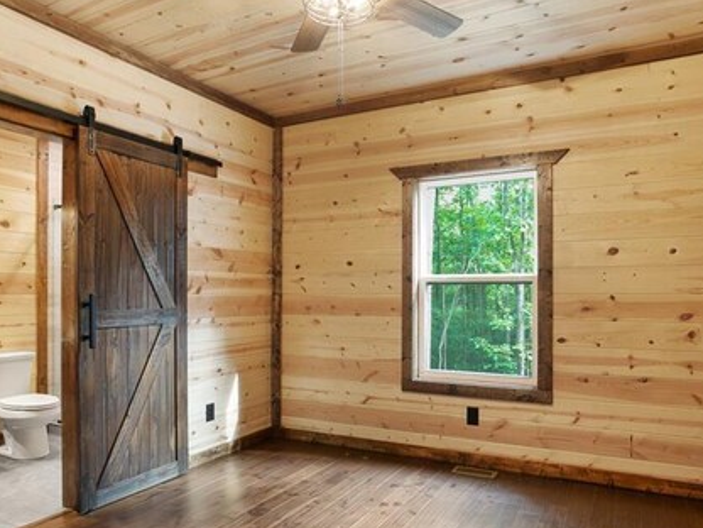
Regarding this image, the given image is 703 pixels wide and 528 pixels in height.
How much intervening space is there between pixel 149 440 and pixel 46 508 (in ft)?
2.13

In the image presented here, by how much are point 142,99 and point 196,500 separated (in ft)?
8.23

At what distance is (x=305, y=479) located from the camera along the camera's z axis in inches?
141

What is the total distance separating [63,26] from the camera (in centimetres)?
309

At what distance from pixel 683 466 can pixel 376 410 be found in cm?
205

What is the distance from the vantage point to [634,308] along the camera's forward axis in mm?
3426

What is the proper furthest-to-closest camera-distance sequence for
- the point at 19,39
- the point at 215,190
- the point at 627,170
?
the point at 215,190
the point at 627,170
the point at 19,39

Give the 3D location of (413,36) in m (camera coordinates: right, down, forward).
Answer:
(0.37, -1.34, 3.34)

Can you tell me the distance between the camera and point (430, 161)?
4.13m

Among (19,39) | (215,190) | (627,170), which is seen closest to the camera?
(19,39)

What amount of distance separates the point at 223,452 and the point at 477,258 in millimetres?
2389

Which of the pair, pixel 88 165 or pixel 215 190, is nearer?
pixel 88 165

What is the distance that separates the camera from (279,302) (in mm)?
4695

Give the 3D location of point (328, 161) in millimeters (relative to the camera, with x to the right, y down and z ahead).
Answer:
(-187, -829, 4548)

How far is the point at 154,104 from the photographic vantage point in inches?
144

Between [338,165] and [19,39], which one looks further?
[338,165]

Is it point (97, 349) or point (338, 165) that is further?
point (338, 165)

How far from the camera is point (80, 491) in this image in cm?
301

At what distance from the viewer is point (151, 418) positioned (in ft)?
11.4

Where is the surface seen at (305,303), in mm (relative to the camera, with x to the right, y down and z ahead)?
(-388, 337, 4586)

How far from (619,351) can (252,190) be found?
9.63 feet

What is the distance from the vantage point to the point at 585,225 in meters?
3.60

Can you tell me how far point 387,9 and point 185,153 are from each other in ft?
6.37
